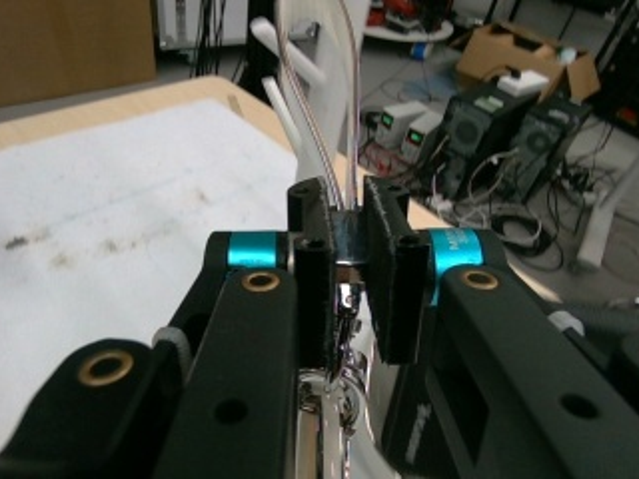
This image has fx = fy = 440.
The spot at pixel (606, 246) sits one hundred fifty-five centimetres from the camera.
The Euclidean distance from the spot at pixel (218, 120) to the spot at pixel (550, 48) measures two hundred thirty-three centimetres.
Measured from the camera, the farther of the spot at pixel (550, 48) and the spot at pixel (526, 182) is the spot at pixel (550, 48).
